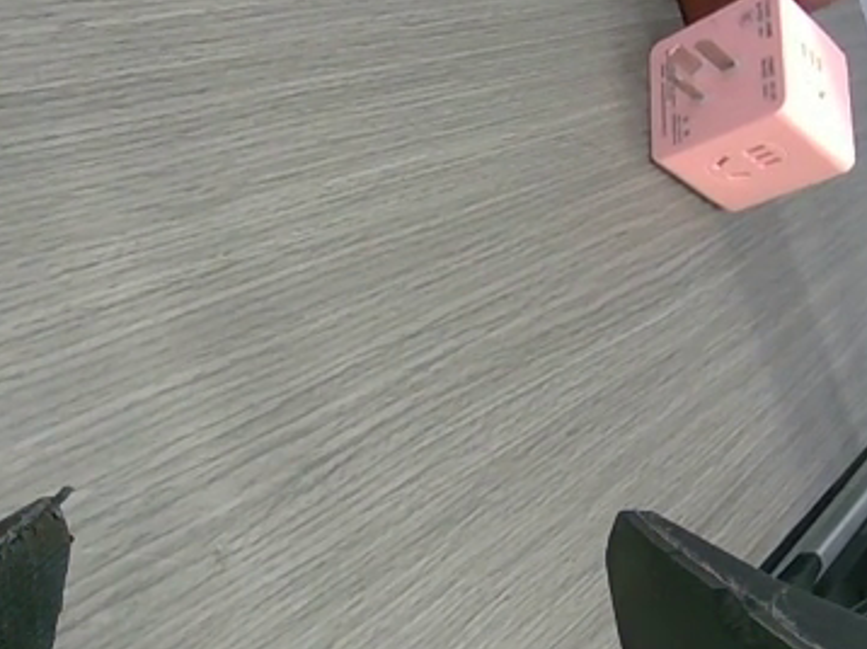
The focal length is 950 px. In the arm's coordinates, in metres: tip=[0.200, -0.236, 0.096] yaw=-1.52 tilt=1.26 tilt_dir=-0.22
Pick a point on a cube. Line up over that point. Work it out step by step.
Cube: at (749, 85)
Where the gripper would land: (108, 577)
Gap right in the picture ≈ 0.224 m
Gap up in the picture ≈ 0.200 m
Picture right, in the arm's axes = (cos(yaw), sin(yaw)) = (cos(-1.52), sin(-1.52)) = (0.051, -0.999)
Picture up, in the arm's axes = (-sin(yaw), cos(yaw)) = (0.999, 0.051)
Move = gap right × picture right + gap up × picture up = 0.224 × (0.051, -0.999) + 0.200 × (0.999, 0.051) = (0.211, -0.214) m
Goal = tip + move = (0.200, -0.236) + (0.211, -0.214) = (0.411, -0.450) m
Length of the move = √(0.211² + (-0.214)²) = 0.301 m
Lined up before the move (within 0.02 m)? 0.301 ≥ 0.02, so no
